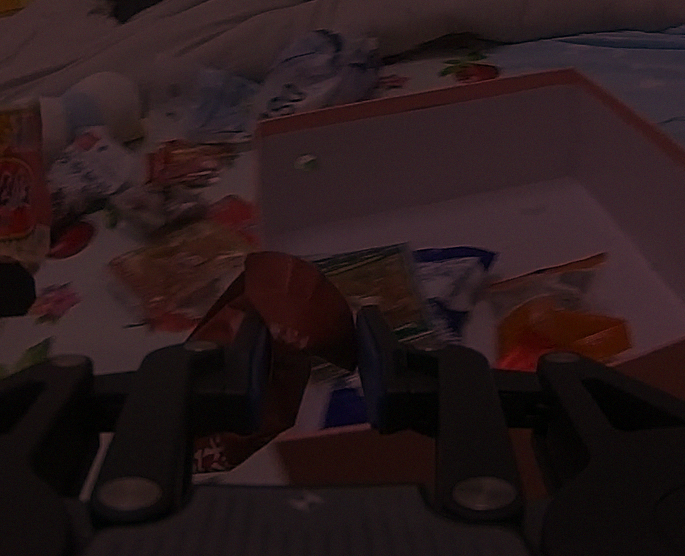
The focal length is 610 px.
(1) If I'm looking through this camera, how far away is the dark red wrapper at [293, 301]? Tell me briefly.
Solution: Around 136 millimeters.
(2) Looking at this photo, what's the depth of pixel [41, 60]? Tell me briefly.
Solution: I'd say 933 millimeters.
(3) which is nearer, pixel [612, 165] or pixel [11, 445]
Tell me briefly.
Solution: Pixel [11, 445], it seems.
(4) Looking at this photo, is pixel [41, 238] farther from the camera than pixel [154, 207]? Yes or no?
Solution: No.
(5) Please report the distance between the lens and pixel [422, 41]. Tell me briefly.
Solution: It's roughly 844 millimeters from the lens.
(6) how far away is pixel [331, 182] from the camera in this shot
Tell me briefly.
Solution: Around 555 millimeters.
